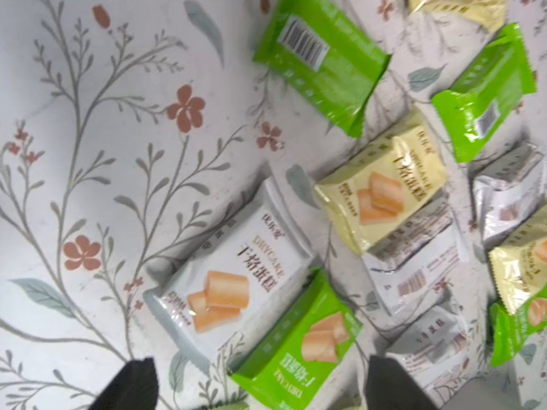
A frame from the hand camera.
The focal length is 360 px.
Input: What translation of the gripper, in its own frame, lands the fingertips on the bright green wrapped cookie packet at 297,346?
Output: right: 0.023 metres, down: 0.087 metres and forward: 0.079 metres
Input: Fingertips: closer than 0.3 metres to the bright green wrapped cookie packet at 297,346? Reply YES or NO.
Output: YES
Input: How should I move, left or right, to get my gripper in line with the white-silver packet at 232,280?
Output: left
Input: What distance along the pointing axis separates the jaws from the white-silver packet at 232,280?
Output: ~0.078 metres
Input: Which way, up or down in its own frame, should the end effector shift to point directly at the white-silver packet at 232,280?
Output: down
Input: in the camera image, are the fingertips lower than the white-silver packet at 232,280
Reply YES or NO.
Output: YES
